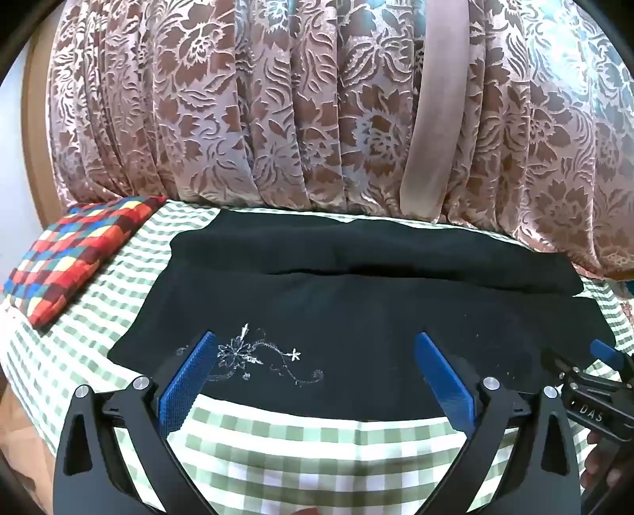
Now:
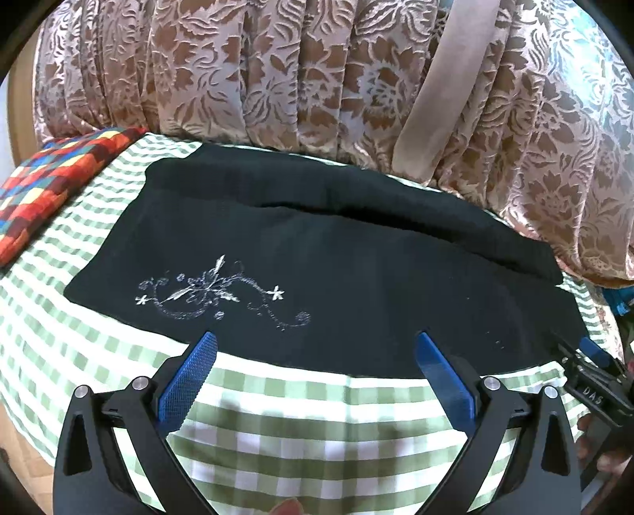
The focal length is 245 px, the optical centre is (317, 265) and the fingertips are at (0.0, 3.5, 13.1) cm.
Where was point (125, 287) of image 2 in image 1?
[162, 352]
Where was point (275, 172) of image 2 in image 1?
[285, 241]
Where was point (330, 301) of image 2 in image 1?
[341, 357]
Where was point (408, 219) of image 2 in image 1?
[414, 268]
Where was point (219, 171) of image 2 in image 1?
[235, 244]
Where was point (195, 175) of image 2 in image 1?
[214, 248]
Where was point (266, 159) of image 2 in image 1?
[277, 227]
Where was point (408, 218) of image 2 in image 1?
[415, 266]
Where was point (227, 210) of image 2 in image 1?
[246, 280]
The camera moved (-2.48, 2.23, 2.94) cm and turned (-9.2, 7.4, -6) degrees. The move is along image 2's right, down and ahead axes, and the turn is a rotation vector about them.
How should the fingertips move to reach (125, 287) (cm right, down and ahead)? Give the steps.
Same point in image 1: (162, 352)
Lens distortion: too large to triangulate
Depth by eye: about 17.7 cm
Right of the camera: about -18.0 cm
Down from the camera: about 2.1 cm
From the fingertips = (right, down, depth) - fingertips = (-18.0, 2.1, 17.7) - (0.0, 3.5, 13.1) = (-18.0, -1.4, 4.6) cm
Between the fingers? no
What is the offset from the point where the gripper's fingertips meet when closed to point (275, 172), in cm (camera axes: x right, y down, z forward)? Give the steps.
Same point in image 1: (285, 241)
Lens distortion: too large to triangulate
Depth by eye: about 28.9 cm
Right of the camera: about -5.3 cm
Down from the camera: about -11.7 cm
From the fingertips = (right, down, depth) - fingertips = (-5.3, -11.7, 28.9) - (0.0, 3.5, 13.1) = (-5.3, -15.2, 15.8) cm
Between the fingers? no
